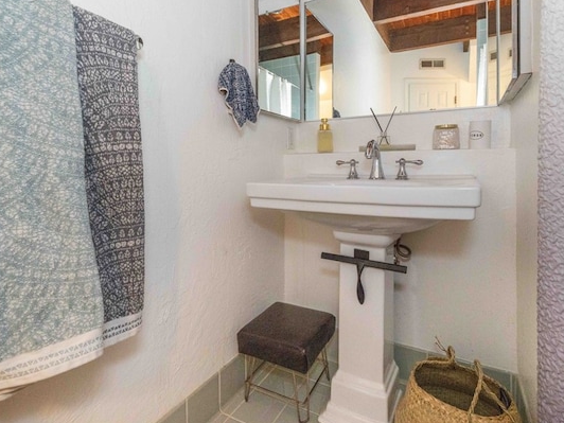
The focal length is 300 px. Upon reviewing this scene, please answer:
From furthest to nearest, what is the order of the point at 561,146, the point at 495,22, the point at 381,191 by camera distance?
the point at 495,22 > the point at 381,191 > the point at 561,146

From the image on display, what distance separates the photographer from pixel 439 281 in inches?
43.8

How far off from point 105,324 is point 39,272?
193 millimetres

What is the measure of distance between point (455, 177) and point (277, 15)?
102 cm

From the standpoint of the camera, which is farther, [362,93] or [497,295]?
[362,93]

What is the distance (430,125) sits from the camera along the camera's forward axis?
3.80 ft

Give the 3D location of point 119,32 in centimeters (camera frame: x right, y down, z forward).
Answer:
(-35, -39, 67)

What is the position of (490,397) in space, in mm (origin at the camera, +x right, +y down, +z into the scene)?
(616, 548, 824)

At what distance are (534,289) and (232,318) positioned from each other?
3.14ft

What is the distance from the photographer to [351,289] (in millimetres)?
998

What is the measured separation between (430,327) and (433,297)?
0.12 metres

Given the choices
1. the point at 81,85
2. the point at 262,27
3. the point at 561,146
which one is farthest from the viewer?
the point at 262,27

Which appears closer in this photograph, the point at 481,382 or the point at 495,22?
the point at 481,382

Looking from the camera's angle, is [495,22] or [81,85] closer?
[81,85]

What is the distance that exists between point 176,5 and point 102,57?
384 mm

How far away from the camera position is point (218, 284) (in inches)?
41.8

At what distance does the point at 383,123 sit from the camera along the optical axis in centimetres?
124

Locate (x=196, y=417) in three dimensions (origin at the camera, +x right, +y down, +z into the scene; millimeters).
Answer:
(-278, 680, 991)

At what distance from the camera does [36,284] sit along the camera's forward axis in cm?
52

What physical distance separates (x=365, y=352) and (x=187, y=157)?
34.1 inches

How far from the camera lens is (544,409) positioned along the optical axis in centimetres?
39

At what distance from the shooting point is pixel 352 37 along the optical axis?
1.33 metres

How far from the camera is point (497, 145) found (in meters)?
1.03
